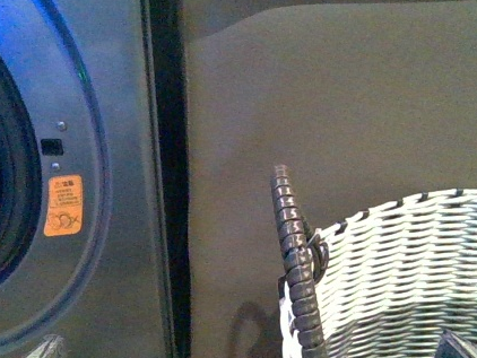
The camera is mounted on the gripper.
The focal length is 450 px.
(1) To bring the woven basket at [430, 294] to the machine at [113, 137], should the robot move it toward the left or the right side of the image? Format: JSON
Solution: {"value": "left"}
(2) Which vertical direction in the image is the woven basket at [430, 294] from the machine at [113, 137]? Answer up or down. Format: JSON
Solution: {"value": "down"}
